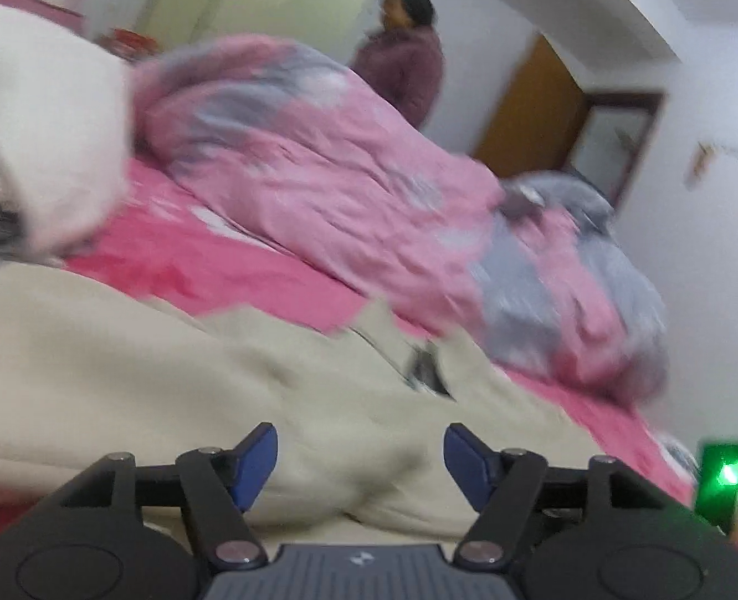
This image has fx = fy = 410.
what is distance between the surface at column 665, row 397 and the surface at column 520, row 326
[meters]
1.26 meters
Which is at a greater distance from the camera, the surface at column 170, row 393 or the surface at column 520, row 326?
the surface at column 520, row 326
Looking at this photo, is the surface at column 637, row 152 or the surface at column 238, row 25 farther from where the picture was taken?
the surface at column 637, row 152
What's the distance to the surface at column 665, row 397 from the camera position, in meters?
1.33 meters
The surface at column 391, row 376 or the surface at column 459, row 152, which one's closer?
the surface at column 391, row 376
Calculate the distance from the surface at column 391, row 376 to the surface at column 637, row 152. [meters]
2.35 meters
